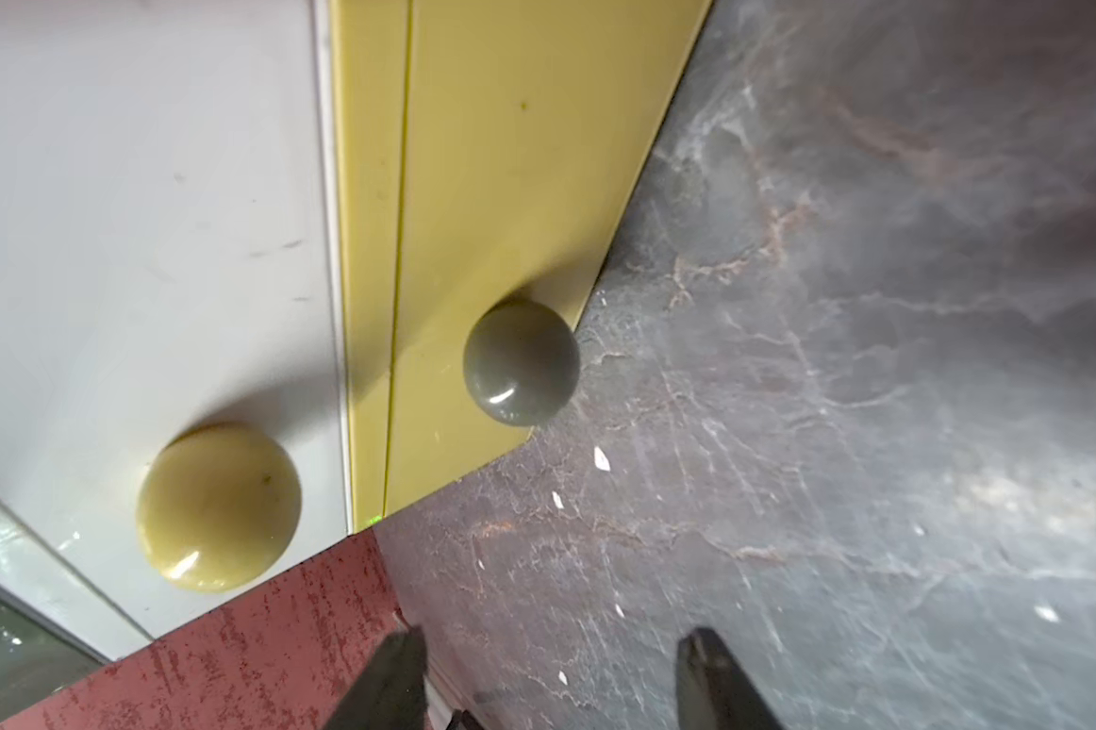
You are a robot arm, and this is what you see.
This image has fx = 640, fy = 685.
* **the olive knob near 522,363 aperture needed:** 27 millimetres.
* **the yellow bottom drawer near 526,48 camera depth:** 97 millimetres.
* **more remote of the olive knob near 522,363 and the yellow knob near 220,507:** The olive knob.
